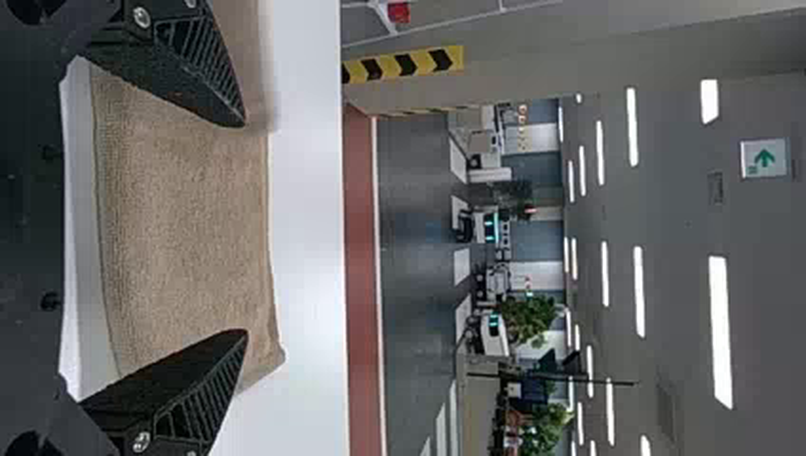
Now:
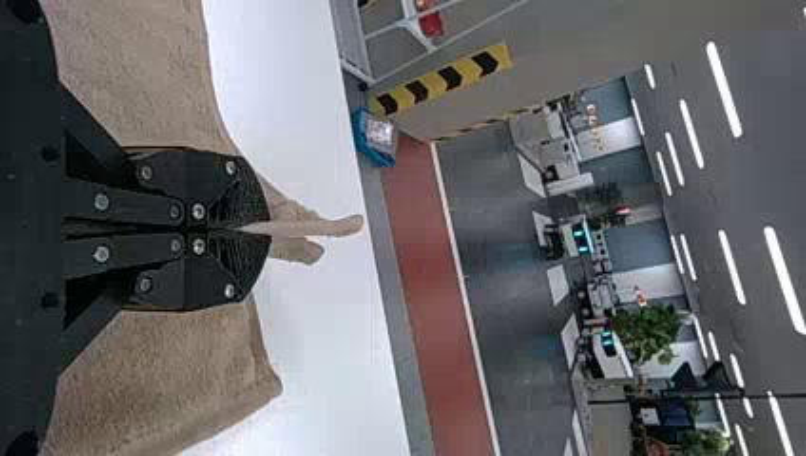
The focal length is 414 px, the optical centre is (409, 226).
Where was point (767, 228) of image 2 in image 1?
[636, 248]
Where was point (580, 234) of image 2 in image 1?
[490, 224]
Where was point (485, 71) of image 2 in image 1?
[439, 67]
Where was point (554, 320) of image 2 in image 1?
[451, 297]
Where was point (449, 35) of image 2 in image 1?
[414, 25]
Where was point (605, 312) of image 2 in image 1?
[497, 297]
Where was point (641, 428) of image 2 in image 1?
[505, 399]
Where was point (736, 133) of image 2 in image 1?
[633, 163]
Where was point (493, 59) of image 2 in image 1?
[448, 58]
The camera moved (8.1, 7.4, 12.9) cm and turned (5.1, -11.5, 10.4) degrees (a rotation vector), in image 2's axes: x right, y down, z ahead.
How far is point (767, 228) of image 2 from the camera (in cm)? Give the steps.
Same point in image 1: (636, 248)
Lens distortion: small
With the camera's turn undone = (636, 248) rotated by (-5.1, 11.5, -10.4) degrees = (764, 235)
Parallax in y = 235 − 228 = 7 px, too small to triangulate
Depth ≈ 482.8 cm
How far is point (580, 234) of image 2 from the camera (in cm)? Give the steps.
Same point in image 1: (490, 224)
Lens distortion: small
With the camera's turn undone = (490, 224) rotated by (-5.1, 11.5, -10.4) degrees = (583, 238)
Parallax in y = 238 − 234 = 4 px, too small to triangulate
Depth ≈ 644.1 cm
